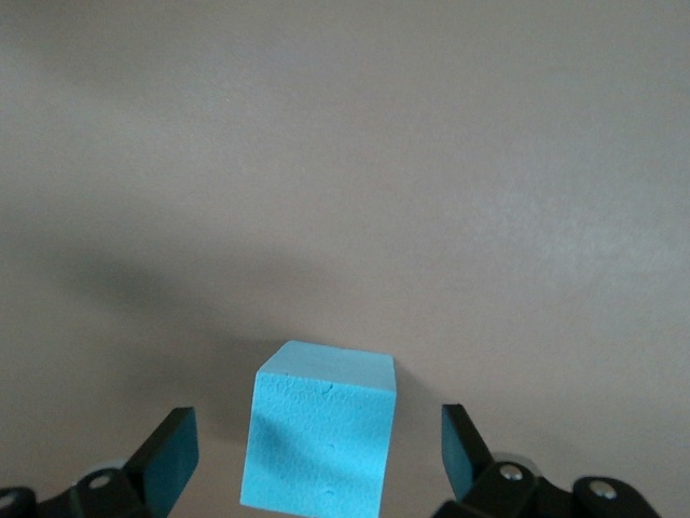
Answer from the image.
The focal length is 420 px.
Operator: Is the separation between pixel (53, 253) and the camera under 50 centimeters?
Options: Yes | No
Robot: Yes
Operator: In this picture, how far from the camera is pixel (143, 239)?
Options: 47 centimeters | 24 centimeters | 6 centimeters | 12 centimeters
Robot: 24 centimeters
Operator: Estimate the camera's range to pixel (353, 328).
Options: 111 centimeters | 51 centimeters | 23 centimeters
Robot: 23 centimeters
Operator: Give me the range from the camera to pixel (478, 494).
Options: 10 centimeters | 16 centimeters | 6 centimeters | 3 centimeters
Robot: 10 centimeters
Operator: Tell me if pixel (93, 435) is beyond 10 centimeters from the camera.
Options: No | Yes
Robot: Yes
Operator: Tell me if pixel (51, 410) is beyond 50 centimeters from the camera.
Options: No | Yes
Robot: No
